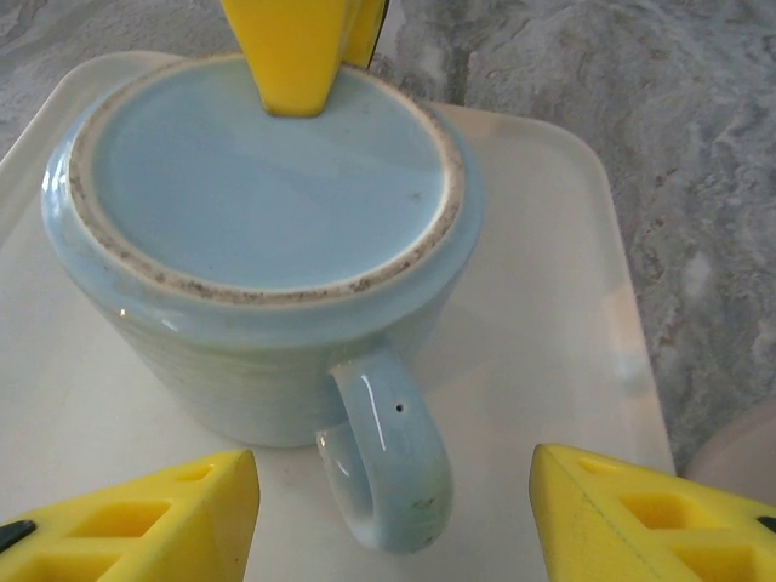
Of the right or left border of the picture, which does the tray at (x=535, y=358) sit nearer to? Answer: right
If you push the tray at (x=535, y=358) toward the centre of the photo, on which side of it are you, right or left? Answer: right
